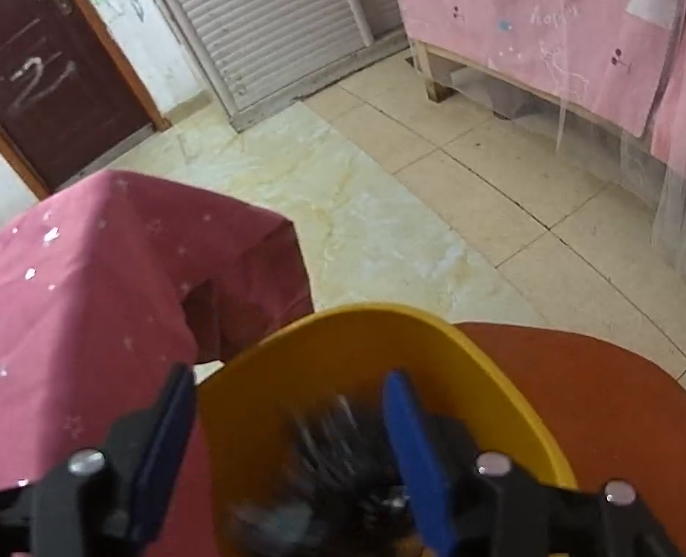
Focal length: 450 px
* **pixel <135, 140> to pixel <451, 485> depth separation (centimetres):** 220.9
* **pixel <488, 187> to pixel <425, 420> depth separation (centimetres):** 112.3
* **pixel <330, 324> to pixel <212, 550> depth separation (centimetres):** 9.8
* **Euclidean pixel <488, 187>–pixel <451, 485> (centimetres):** 124.7
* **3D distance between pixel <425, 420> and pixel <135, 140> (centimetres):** 262.2
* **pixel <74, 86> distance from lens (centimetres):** 194.4
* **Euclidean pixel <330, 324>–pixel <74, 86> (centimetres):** 244.0
